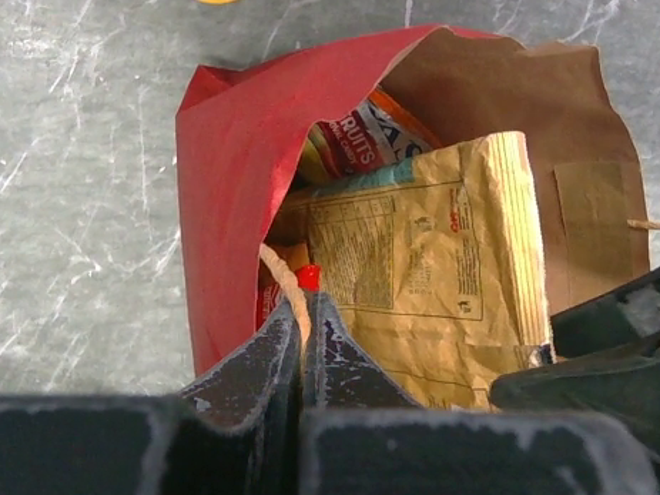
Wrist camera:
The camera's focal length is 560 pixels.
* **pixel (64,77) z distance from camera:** 0.428 m.
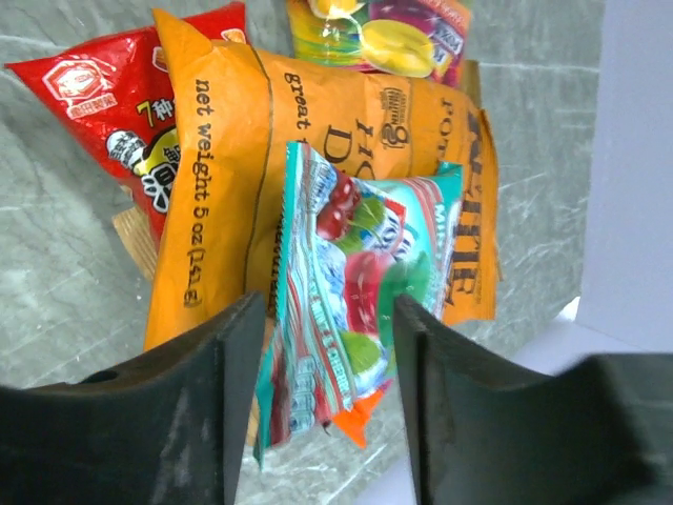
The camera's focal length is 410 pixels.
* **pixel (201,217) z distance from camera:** 0.165 m.
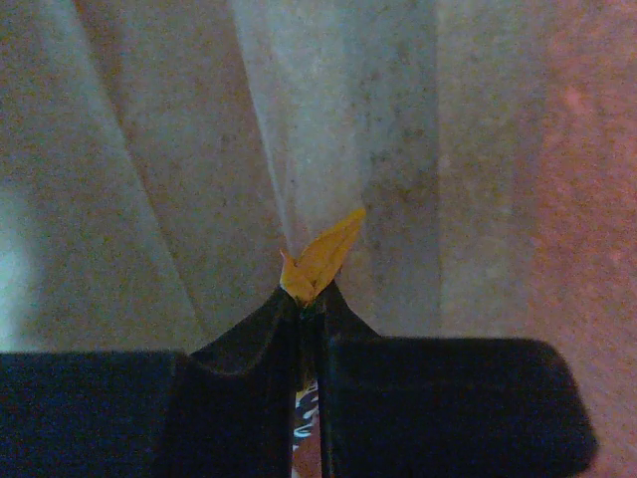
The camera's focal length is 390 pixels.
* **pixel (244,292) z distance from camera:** 0.170 m.
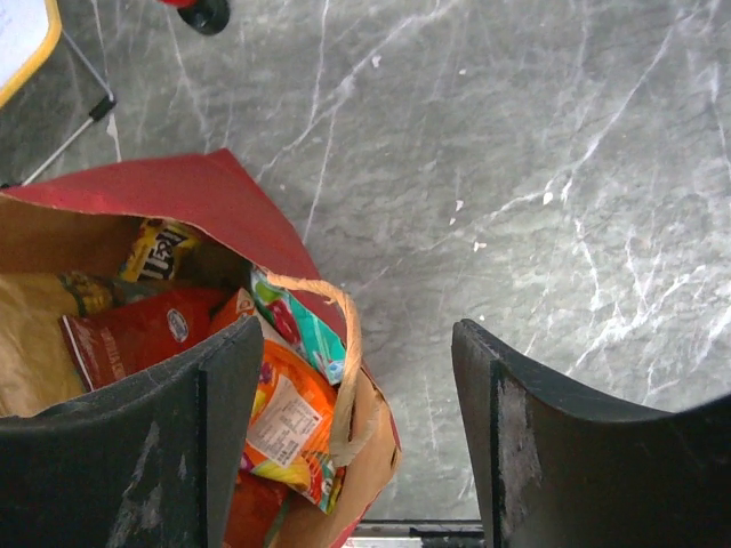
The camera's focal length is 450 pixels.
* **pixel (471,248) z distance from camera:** 0.413 m.
